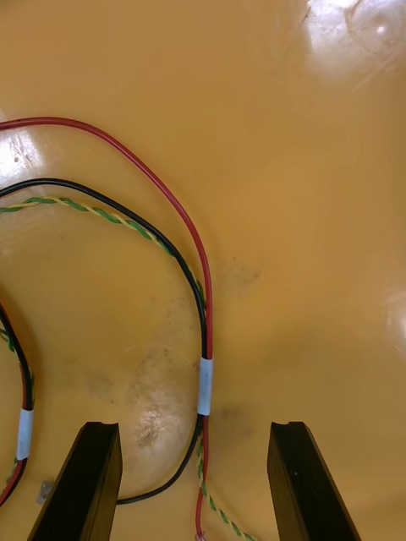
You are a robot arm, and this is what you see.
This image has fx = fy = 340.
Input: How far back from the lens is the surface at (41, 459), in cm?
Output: approx. 13.2cm
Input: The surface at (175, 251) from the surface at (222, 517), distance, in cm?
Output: approx. 11.7cm
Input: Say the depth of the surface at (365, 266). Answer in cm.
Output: approx. 10.8cm
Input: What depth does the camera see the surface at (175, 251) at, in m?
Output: approx. 0.103m
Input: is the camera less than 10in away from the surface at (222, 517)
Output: yes
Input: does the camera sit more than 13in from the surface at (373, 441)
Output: no
